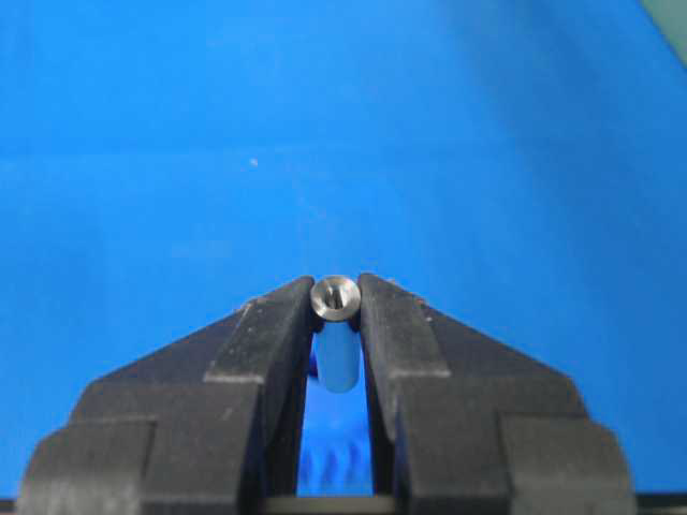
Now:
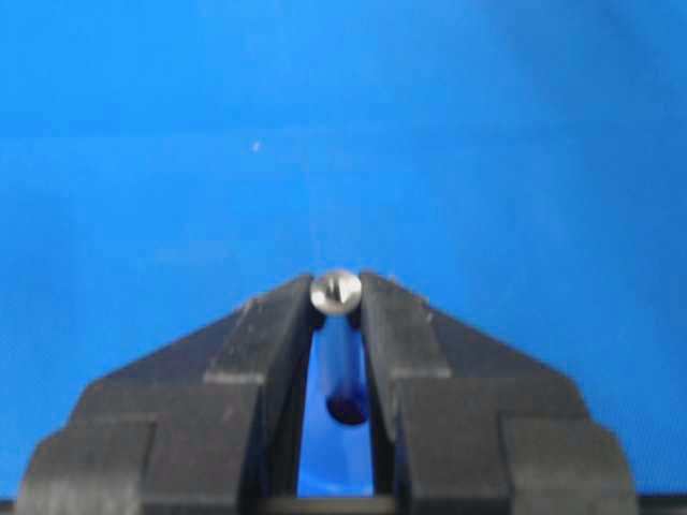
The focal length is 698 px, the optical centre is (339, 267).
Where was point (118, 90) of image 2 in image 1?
[175, 169]
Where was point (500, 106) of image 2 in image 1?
[470, 184]
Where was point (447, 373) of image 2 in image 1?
on the gripper
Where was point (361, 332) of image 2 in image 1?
moved
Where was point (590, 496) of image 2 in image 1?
on the gripper
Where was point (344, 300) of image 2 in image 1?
moved
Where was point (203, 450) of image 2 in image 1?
on the gripper
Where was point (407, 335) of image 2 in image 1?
on the gripper
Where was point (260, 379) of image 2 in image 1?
on the gripper
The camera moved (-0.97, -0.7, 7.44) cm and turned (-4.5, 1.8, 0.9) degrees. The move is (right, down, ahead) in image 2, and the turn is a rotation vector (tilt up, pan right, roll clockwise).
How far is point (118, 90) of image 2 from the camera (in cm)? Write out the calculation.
In image 1: (175, 169)
Lens distortion: small
Corrected for the turn = (175, 169) rotated by (4.5, -1.8, -0.9) degrees = (147, 114)
Shift in x = 147 - 118 = 29 px
Pixels from centre = 147 - 339 = -192 px
Depth = (focal length * move right - pixels from centre * move ahead) / shift = (698 * (-0.97) - (-192) * 7.44) / 29 = (-677.06 - (-1428.48)) / 29 = 751.42 / 29 = 25.9 cm
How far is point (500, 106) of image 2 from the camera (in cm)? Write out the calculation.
In image 1: (470, 184)
Lens distortion: small
Corrected for the turn = (470, 184) rotated by (4.5, -1.8, -0.9) degrees = (447, 126)
Shift in x = 447 - 500 = -53 px
Pixels from centre = 447 - 339 = 108 px
Depth = (focal length * move right - pixels from centre * move ahead) / shift = (698 * (-0.97) - 108 * 7.44) / (-53) = (-677.06 - 803.52) / (-53) = -1480.58 / (-53) = 27.9 cm
